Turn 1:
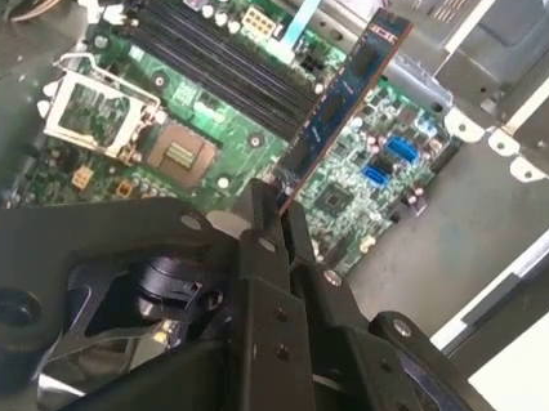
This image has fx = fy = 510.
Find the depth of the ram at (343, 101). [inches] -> Judging by eye, the ram at (343, 101) is 5.8 inches from the camera.
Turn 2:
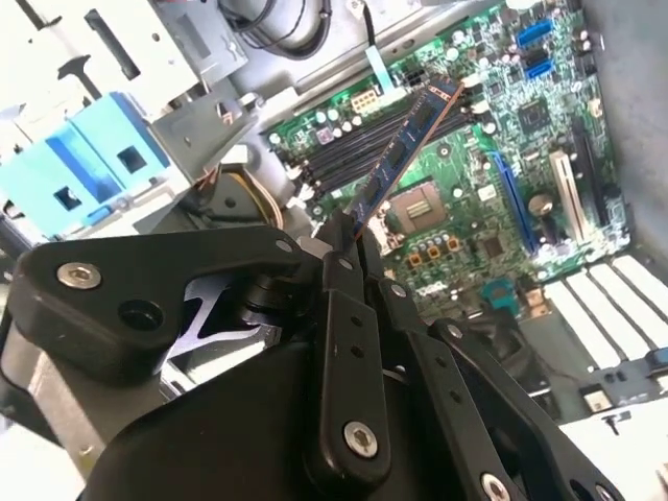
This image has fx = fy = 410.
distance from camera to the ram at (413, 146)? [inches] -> The ram at (413, 146) sits 5.7 inches from the camera.
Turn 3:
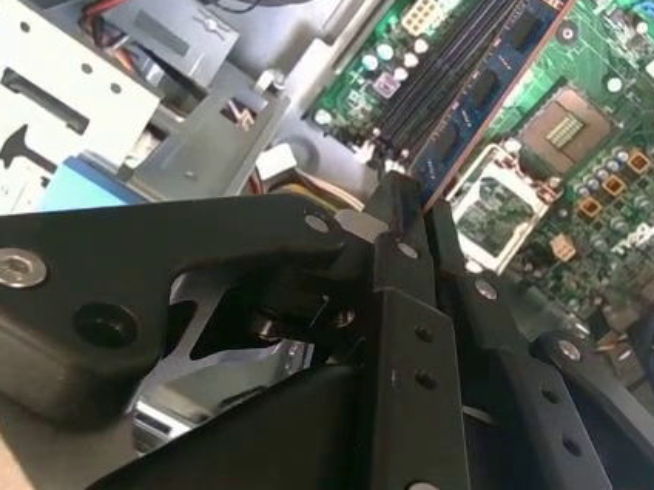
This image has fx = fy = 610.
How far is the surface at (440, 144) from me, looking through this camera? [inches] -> The distance from the camera to the surface at (440, 144) is 6.2 inches.
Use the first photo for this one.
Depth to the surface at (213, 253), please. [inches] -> From the lens, the surface at (213, 253) is about 4.5 inches away.
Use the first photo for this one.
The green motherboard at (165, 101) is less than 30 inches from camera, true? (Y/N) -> Y.
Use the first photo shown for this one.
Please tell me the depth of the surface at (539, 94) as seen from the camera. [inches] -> From where the picture was taken, the surface at (539, 94) is about 8.0 inches away.
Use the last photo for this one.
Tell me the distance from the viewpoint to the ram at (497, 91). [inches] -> The estimated depth of the ram at (497, 91) from the camera is 5.6 inches.
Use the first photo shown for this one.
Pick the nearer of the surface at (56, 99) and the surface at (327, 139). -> Of the surface at (56, 99) and the surface at (327, 139), the camera is closer to the surface at (327, 139).
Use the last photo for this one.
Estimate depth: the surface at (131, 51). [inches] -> Judging by eye, the surface at (131, 51) is 13.1 inches from the camera.
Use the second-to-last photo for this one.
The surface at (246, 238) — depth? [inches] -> The surface at (246, 238) is at a depth of 4.1 inches.
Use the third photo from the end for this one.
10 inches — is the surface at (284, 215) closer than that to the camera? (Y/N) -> Y.
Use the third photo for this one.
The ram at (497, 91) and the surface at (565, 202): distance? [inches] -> Measured in 3D, the distance from the ram at (497, 91) to the surface at (565, 202) is 9.1 inches.
